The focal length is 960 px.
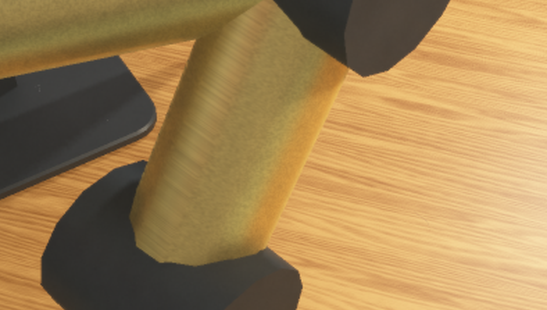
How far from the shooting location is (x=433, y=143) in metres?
0.724

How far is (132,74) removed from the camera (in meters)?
0.756

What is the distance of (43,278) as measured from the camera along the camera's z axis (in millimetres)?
403

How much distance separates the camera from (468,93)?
2.491 ft

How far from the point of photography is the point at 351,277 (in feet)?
2.118

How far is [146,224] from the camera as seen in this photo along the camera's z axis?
0.374 metres

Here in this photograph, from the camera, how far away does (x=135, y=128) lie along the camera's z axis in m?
0.717
